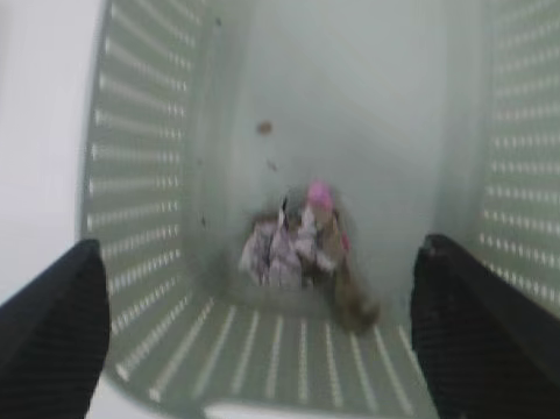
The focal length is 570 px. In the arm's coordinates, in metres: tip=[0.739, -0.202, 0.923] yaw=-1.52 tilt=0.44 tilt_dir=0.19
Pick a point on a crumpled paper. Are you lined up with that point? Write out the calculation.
Crumpled paper: pixel (296, 244)
Spot straight below the gripper: (272, 196)
Offset right in the picture ≈ 0.010 m
Offset up in the picture ≈ -0.020 m
Picture right, in the arm's axes = (cos(yaw), sin(yaw)) = (cos(-1.52), sin(-1.52)) = (0.051, -0.999)
Picture up, in the arm's axes = (-sin(yaw), cos(yaw)) = (0.999, 0.051)
Move = offset right · picture right + offset up · picture up = 0.010 · (0.051, -0.999) + (-0.020) · (0.999, 0.051) = (-0.019, -0.011) m
Target = tip + move = (0.739, -0.202) + (-0.019, -0.011) = (0.720, -0.213) m
Distance to move = √((-0.019)² + (-0.011)²) = 0.022 m
Lined up (within 0.02 m)? 0.022 ≥ 0.02, so no
